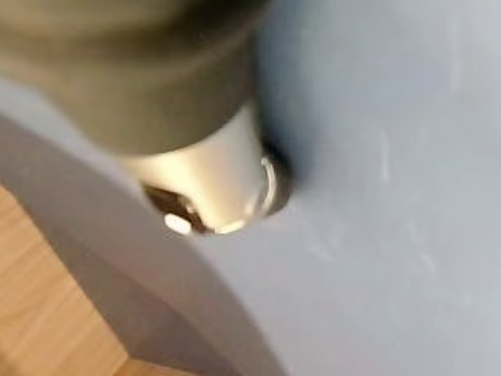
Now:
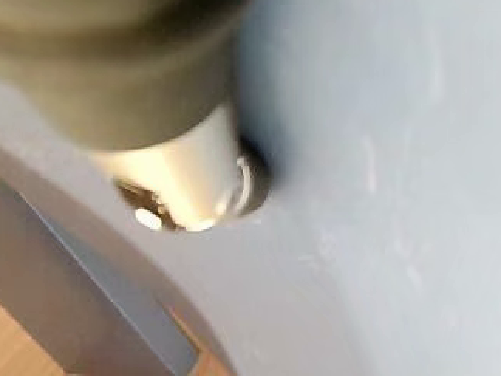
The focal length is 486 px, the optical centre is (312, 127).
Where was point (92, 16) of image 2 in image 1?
moved
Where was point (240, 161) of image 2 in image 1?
moved
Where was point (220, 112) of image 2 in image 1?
moved
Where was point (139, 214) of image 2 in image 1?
on the gripper
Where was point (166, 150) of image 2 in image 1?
moved
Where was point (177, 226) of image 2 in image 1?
on the gripper
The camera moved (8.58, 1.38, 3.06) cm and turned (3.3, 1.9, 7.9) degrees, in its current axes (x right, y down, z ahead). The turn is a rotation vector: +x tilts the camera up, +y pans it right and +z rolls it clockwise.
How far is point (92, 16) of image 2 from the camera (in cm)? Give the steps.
Same point in image 1: it moved, so can't triangulate
Estimated depth ≈ 6.3 cm
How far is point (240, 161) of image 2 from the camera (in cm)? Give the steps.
Same point in image 1: it moved, so can't triangulate
Estimated depth ≈ 9.5 cm
